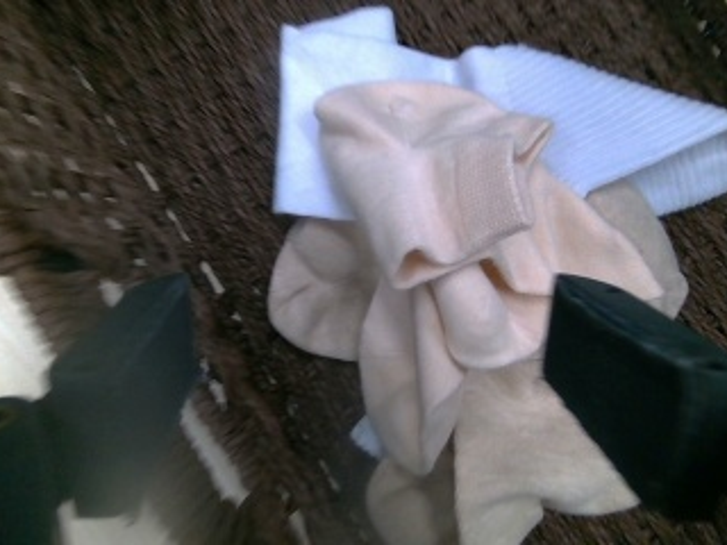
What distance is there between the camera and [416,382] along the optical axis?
0.178 meters

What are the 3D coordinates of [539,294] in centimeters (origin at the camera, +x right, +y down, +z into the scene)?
(5.9, 0.7, 17.3)

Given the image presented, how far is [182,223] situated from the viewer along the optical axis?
0.686 feet

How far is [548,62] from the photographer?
199 mm

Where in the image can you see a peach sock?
[446, 228]

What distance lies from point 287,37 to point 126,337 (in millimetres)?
172

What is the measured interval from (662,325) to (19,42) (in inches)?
8.03

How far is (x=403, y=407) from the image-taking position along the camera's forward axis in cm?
17.9

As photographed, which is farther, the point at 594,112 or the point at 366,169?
the point at 594,112

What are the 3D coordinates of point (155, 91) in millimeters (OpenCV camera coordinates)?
(-91, -79, 210)

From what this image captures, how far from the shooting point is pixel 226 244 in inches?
8.19

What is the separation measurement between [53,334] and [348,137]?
0.394ft

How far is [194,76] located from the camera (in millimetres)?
212

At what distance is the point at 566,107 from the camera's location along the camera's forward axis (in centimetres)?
19.5

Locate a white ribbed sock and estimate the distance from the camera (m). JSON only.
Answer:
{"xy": [594, 126], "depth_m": 0.193}

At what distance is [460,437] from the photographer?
17.7 cm

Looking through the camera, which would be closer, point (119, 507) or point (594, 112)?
point (119, 507)

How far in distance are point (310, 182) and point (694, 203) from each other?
0.158m

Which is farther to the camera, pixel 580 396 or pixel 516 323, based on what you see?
pixel 516 323
